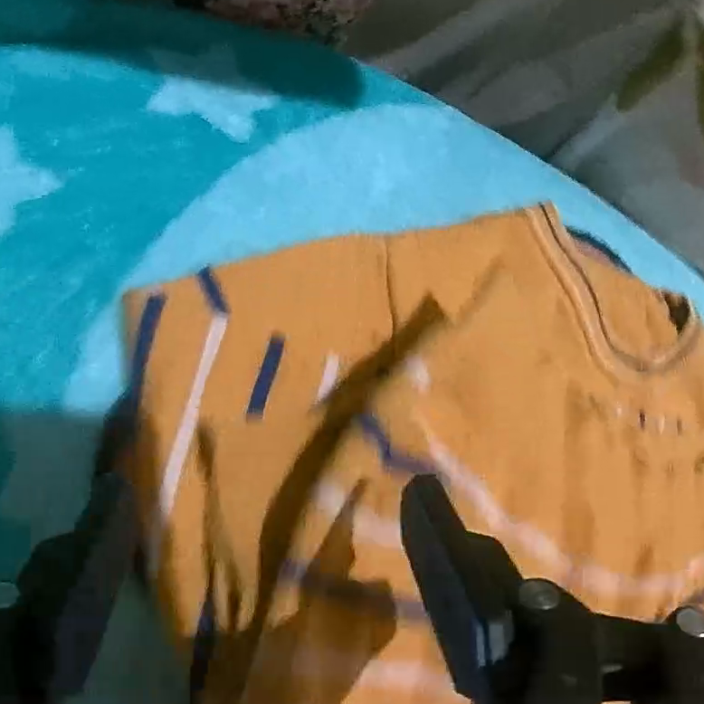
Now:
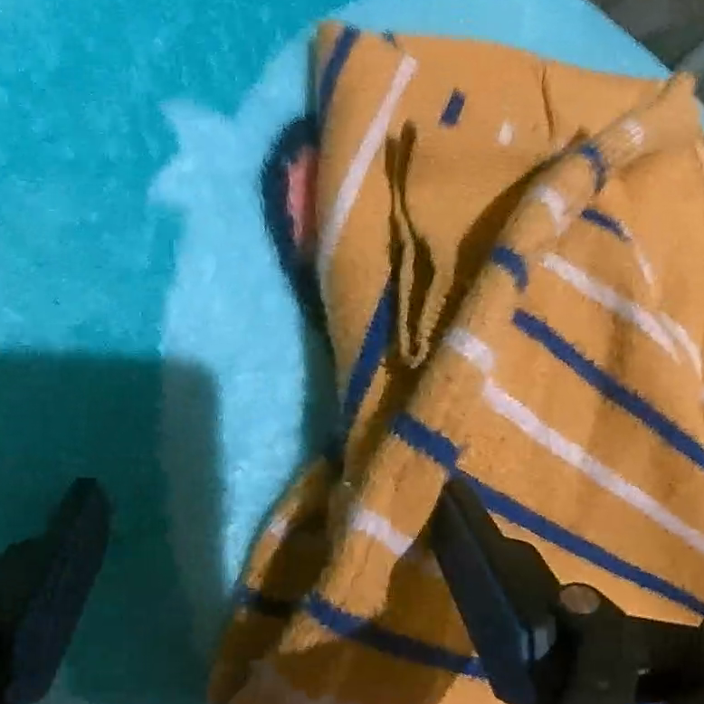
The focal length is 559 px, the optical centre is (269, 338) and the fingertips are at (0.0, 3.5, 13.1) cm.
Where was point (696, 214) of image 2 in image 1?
[554, 388]
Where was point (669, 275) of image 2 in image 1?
[515, 479]
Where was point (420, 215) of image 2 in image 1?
[228, 522]
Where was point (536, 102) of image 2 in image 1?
[376, 301]
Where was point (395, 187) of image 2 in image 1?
[207, 488]
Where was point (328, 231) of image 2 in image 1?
[154, 534]
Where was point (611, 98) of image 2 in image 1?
[466, 258]
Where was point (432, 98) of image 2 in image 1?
[244, 365]
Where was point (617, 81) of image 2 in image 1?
[476, 227]
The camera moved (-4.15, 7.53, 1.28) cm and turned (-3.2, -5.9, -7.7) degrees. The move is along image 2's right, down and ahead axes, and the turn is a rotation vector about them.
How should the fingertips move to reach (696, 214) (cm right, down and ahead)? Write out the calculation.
In image 1: (554, 388)
Lens distortion: too large to triangulate
Depth by eye ~ 16.9 cm
Right of the camera ~ 16.8 cm
Down from the camera ~ -4.9 cm
From the fingertips = (right, down, depth) - fingertips = (16.8, -4.9, 16.9) - (0.0, 3.5, 13.1) = (16.8, -8.4, 3.8) cm
If I closed now, would that point be between the fingertips? no
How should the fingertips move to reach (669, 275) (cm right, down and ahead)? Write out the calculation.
In image 1: (515, 479)
Lens distortion: too large to triangulate
Depth by eye ~ 15.3 cm
Right of the camera ~ 13.5 cm
Down from the camera ~ -2.1 cm
From the fingertips = (right, down, depth) - fingertips = (13.5, -2.1, 15.3) - (0.0, 3.5, 13.1) = (13.5, -5.6, 2.2) cm
If I closed now, would that point be between the fingertips? no
